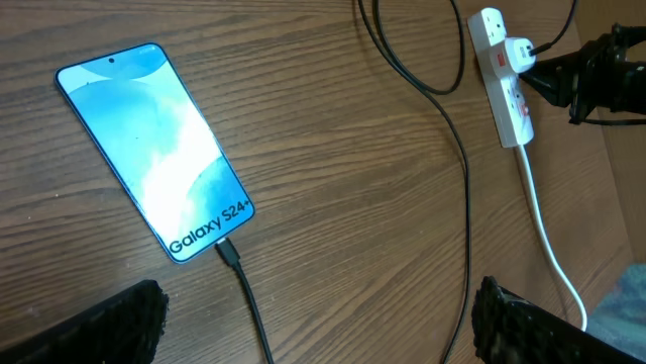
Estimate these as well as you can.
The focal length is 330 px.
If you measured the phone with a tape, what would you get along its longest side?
15.7 cm
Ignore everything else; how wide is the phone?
7.6 cm
